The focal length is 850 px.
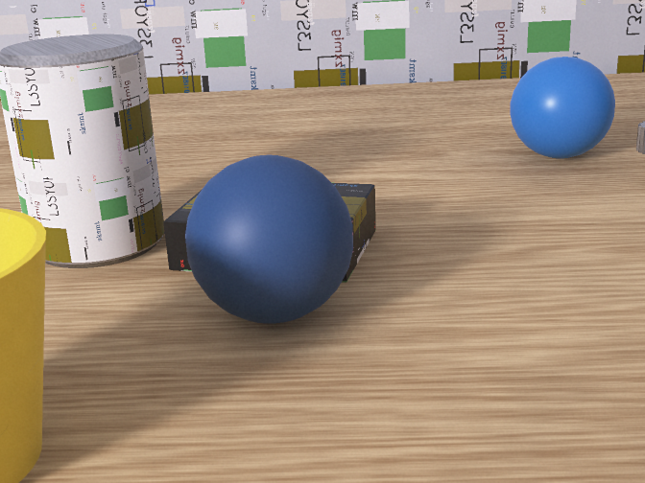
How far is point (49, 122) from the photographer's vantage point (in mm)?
406

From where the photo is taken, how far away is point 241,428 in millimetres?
299

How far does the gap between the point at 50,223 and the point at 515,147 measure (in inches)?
13.20

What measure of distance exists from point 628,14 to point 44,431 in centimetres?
70.2

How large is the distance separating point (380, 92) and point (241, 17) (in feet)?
0.509

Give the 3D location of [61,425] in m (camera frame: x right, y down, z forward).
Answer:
(-0.094, 0.067, 0.305)

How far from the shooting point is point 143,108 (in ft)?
1.420

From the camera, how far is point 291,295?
1.119 feet

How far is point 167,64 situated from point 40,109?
1.480ft

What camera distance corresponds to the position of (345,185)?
0.459 meters

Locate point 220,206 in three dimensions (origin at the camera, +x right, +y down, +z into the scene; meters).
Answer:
(-0.041, -0.014, 0.339)

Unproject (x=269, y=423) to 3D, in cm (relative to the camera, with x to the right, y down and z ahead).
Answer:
(-1.9, 6.4, 30.2)

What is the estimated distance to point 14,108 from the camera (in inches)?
16.17

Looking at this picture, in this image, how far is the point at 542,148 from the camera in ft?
1.842

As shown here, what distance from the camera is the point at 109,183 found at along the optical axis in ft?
1.389

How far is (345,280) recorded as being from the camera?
407mm
